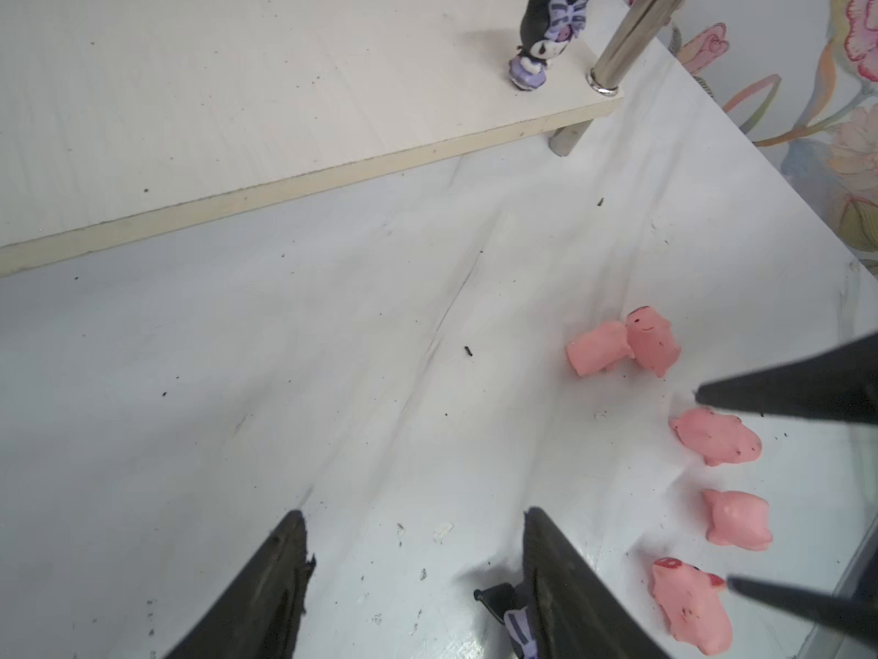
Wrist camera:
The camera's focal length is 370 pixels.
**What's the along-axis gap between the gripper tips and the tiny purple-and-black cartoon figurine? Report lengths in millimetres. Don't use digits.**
Two hundred thirty-one millimetres.

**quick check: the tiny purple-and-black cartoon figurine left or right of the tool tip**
Right.

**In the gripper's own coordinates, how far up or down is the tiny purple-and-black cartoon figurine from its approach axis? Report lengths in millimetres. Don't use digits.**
Up one hundred thirty-six millimetres.

